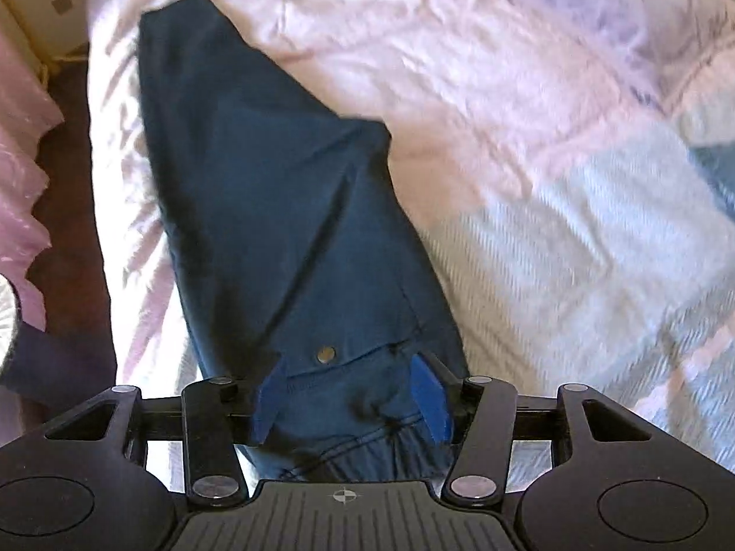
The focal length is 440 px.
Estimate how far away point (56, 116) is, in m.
1.328
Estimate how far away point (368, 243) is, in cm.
35.8
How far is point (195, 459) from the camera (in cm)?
6.5
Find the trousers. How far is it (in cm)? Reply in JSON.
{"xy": [258, 177], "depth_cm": 43.2}
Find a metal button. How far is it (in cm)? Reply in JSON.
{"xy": [326, 353], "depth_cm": 32.6}
